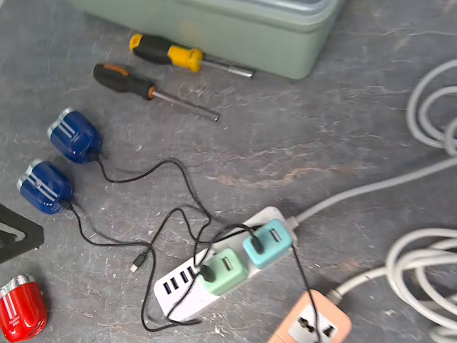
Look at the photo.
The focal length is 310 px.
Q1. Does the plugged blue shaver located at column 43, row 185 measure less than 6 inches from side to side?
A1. yes

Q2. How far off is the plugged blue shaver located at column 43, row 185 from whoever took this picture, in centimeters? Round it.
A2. 40

